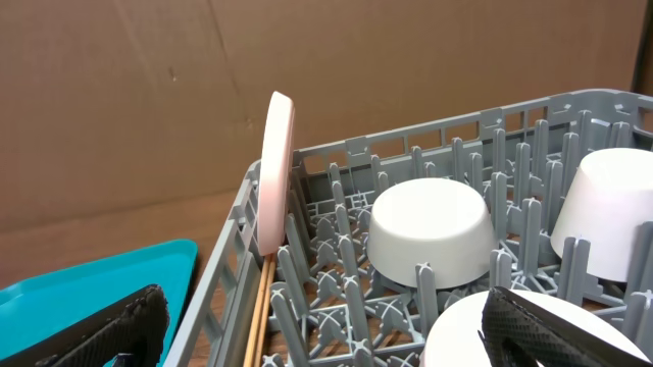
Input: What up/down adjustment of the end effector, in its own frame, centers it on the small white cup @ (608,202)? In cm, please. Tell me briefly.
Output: Move 4.1cm down.
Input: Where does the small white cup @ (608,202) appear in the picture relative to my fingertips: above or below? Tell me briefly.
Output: In the picture, the small white cup @ (608,202) is above the fingertips.
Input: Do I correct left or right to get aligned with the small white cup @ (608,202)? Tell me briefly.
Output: Going by the photo, right.
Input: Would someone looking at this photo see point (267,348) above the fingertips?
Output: No.
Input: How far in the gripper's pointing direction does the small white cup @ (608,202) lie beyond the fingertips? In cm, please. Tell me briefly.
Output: 14.0cm forward.
